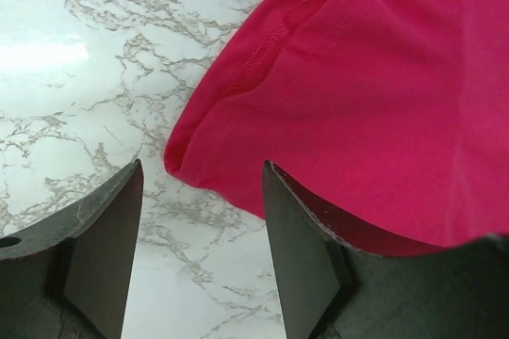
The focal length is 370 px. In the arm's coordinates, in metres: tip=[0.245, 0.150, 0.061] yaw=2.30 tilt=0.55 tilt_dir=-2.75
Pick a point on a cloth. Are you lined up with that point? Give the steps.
Cloth: pixel (363, 82)
Going straight down, the gripper lands at: (183, 132)
Offset right in the image ≈ 0.099 m
Offset up in the image ≈ 0.023 m
Image right, in the arm's axes = (cos(yaw), sin(yaw)) = (cos(2.30), sin(2.30)) = (-0.666, 0.746)
Image up, in the arm's axes = (-sin(yaw), cos(yaw)) = (-0.746, -0.666)
Move = offset right × image right + offset up × image up = 0.099 × (-0.666, 0.746) + 0.023 × (-0.746, -0.666) = (-0.083, 0.059) m
New position = tip + move = (0.245, 0.150) + (-0.083, 0.059) = (0.162, 0.209) m
Distance to move = √((-0.083)² + 0.059²) = 0.102 m
Lined up (within 0.02 m)? 0.102 ≥ 0.02, so no
